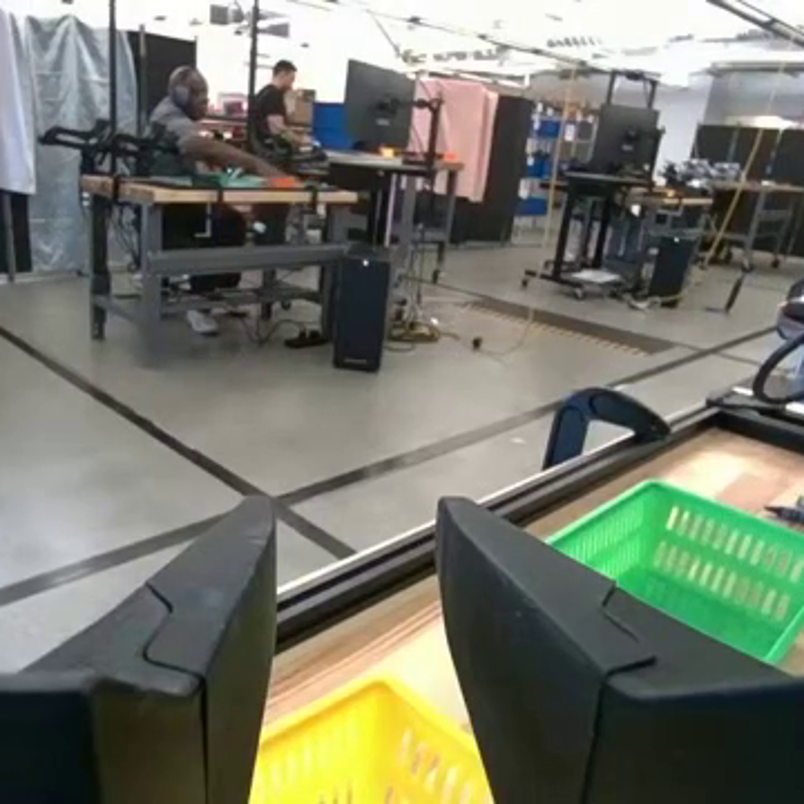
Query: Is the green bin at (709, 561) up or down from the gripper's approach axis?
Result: Down
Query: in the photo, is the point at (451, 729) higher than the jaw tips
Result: No
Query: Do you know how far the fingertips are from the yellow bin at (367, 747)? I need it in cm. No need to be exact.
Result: About 19cm
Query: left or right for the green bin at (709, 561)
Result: Right
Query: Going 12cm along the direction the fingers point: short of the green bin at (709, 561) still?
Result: Yes
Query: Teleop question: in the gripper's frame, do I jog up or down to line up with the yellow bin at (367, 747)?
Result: Down
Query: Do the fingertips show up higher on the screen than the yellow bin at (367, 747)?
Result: Yes
